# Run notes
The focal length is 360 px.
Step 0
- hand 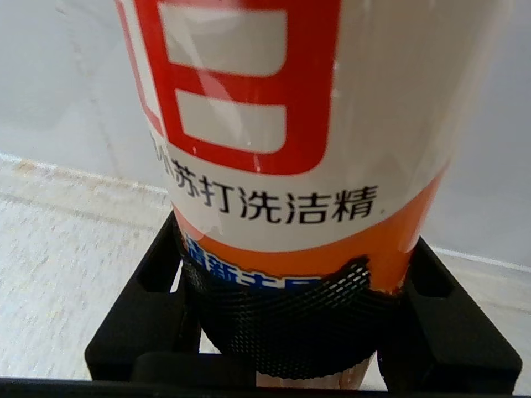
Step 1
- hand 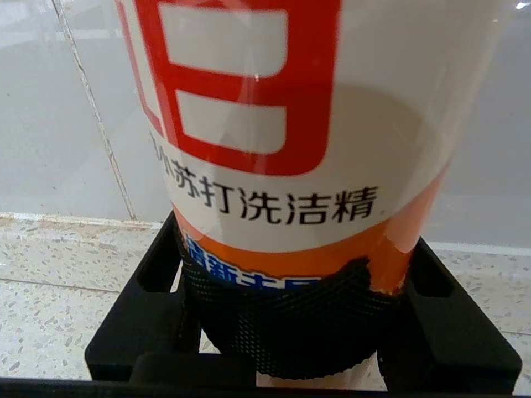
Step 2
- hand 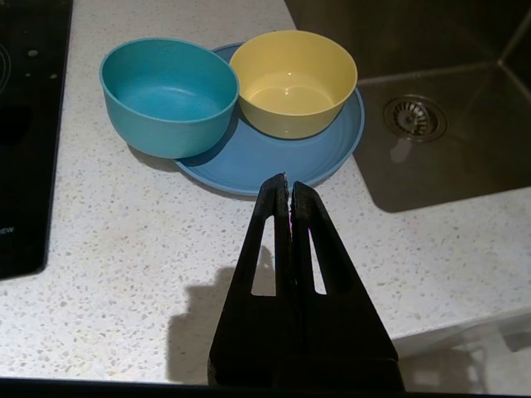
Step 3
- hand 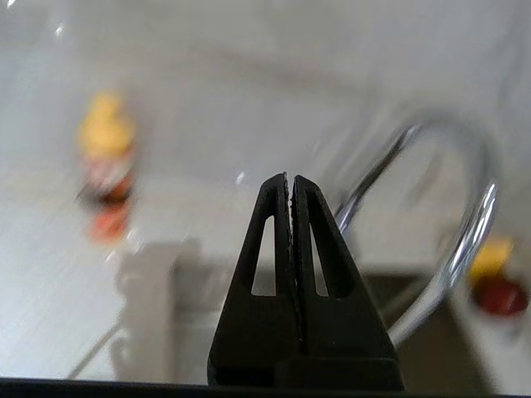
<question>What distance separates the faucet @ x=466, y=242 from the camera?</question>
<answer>It's about 360 millimeters away.</answer>
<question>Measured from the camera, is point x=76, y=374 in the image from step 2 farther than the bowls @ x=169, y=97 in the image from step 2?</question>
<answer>Nope.</answer>
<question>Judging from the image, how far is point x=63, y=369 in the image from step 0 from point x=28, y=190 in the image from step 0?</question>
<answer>Looks like 171 millimeters.</answer>
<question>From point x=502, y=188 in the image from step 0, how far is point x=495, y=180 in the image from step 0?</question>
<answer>Straight line: 12 millimeters.</answer>
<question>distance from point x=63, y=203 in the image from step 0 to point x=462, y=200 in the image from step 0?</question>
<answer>Straight line: 350 millimeters.</answer>
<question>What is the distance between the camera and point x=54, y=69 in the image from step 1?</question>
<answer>It's roughly 162 millimeters from the lens.</answer>
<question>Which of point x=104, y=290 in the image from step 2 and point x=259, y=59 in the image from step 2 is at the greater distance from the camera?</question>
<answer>Point x=259, y=59 in the image from step 2, I'd say.</answer>
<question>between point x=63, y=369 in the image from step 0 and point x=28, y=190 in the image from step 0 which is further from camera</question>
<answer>The more distant is point x=28, y=190 in the image from step 0.</answer>
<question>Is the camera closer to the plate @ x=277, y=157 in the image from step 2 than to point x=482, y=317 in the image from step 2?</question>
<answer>Nope.</answer>
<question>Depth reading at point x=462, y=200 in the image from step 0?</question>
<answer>294 millimeters or so.</answer>
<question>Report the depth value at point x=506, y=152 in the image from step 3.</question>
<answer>Somewhere near 629 millimeters.</answer>
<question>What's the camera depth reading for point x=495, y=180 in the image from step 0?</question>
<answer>The camera is 273 millimeters from point x=495, y=180 in the image from step 0.</answer>
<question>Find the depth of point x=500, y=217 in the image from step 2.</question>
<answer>328 millimeters, roughly.</answer>
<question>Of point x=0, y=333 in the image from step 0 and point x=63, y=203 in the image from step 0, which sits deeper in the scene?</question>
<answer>Point x=63, y=203 in the image from step 0 sits farther back.</answer>
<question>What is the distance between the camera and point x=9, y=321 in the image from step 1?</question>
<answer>Its depth is about 199 millimeters.</answer>
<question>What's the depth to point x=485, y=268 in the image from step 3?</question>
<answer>696 millimeters from the camera.</answer>
